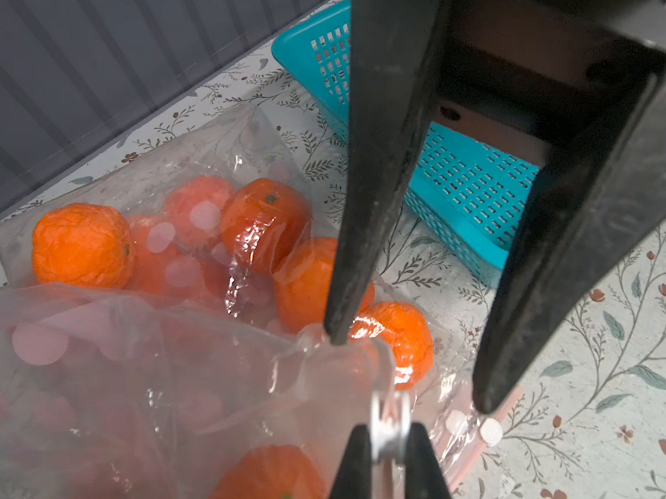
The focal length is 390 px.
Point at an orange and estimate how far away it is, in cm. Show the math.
Pixel: (81, 237)
Edges: (81, 285), (86, 204)
Size in pixels = sqrt((86 - 81)**2 + (285 - 204)**2) = 81 px
Real size ~ 5.3 cm
Distance from the camera = focal length * real size / size in pixels = 390 * 5.3 / 81 = 25.5 cm
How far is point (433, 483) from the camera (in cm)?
7.4
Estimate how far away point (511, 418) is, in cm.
28.8
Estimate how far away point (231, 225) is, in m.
0.292
